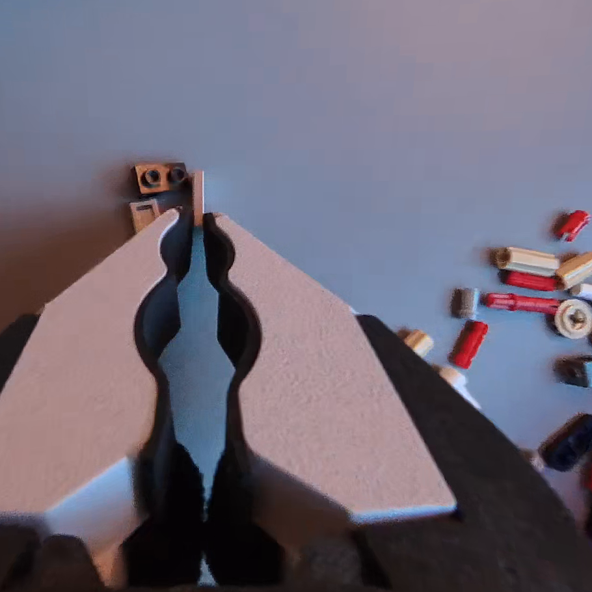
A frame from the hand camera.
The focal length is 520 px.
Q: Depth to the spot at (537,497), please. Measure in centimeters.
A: It's about 7.3 cm away.
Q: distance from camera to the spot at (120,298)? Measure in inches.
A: Maybe 3.7 in.
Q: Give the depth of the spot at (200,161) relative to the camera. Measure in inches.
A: Depth: 6.0 in.
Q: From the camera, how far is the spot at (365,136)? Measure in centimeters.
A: That's 16.9 cm.
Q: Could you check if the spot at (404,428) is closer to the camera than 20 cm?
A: Yes
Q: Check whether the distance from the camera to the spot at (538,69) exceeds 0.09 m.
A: Yes
